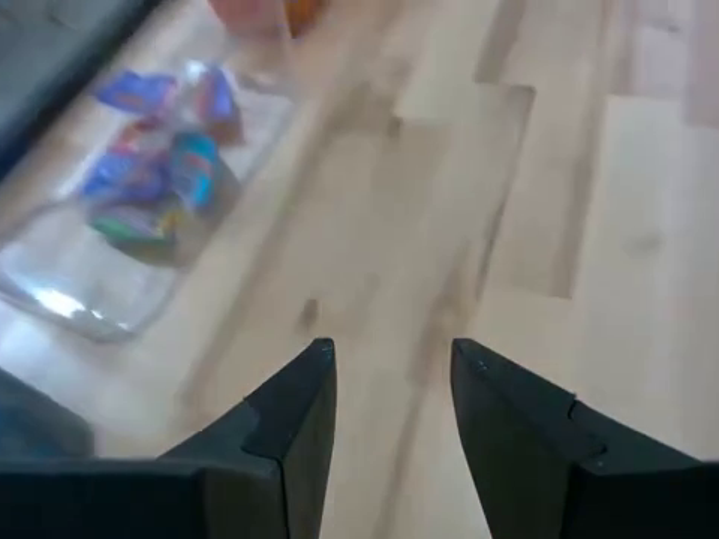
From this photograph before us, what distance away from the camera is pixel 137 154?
31.9cm

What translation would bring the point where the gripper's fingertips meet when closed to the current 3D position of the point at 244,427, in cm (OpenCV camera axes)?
(-2.4, 0.1, -4.5)

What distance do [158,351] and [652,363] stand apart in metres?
0.25

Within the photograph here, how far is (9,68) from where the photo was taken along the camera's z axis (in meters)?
2.15

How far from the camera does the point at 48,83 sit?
396 millimetres

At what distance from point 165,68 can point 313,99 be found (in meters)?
0.15

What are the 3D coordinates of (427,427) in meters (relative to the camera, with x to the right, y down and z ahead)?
(0.031, 0.072, 0.222)

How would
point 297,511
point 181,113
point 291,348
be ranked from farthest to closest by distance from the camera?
point 181,113
point 291,348
point 297,511

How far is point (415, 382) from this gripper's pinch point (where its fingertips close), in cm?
13.0

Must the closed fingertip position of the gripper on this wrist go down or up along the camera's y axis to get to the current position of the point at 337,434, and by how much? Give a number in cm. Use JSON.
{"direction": "down", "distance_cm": 5.8}

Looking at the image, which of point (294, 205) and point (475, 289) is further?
point (294, 205)

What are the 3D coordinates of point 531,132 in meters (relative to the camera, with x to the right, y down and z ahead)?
(0.108, -0.086, 0.307)

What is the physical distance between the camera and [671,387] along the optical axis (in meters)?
0.21

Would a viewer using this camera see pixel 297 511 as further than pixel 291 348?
No

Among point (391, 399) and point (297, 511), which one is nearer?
point (297, 511)

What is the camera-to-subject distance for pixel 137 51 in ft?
1.41

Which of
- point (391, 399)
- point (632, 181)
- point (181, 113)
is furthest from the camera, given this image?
point (181, 113)

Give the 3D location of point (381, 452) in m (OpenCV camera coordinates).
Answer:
(0.010, 0.083, 0.219)

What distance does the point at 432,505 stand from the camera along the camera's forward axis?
0.20 meters

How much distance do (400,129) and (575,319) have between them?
0.550ft

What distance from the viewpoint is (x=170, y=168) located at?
1.020 feet

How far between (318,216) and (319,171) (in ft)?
0.12

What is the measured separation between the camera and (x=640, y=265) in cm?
24.8

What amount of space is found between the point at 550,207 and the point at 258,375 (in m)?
0.18

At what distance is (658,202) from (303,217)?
0.20 metres

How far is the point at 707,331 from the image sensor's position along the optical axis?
22.5 cm

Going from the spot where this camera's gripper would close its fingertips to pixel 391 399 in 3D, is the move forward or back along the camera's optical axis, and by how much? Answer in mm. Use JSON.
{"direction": "forward", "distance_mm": 122}
